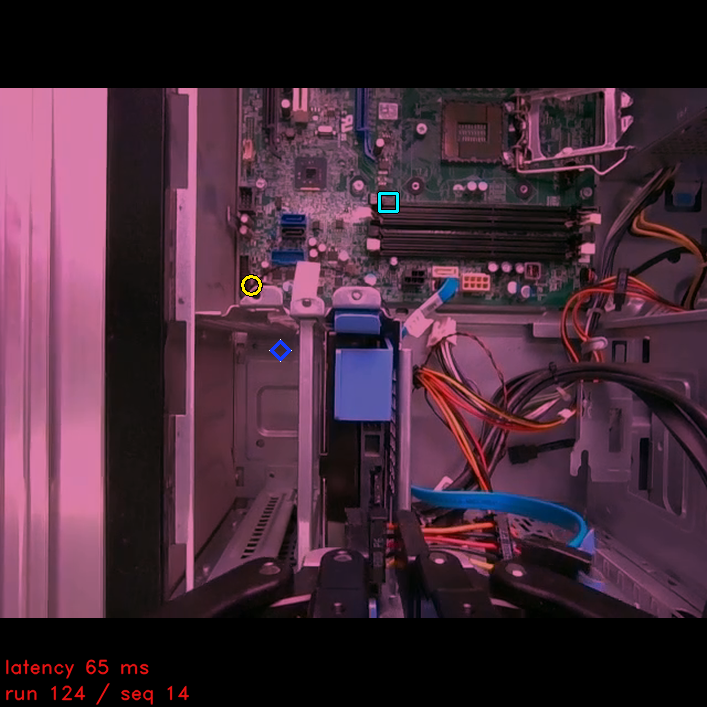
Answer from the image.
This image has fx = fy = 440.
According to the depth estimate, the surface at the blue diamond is 0.31 metres from the camera.
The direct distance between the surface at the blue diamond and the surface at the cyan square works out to 0.13 metres.
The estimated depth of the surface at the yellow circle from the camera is 0.29 metres.
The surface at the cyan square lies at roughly 0.29 metres from the camera.
